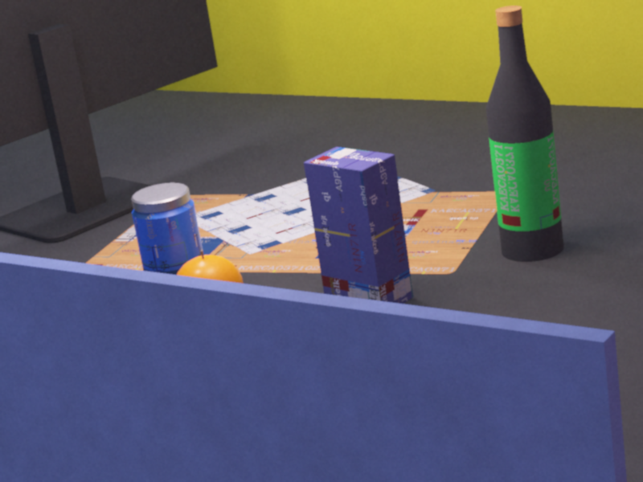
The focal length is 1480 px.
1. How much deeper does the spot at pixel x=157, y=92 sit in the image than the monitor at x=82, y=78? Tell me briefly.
0.65 meters.
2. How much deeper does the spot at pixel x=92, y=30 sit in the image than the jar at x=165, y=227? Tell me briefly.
0.40 meters.
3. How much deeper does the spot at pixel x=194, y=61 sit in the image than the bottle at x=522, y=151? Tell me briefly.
0.58 meters.
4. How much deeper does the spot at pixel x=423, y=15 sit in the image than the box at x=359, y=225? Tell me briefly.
0.78 meters.
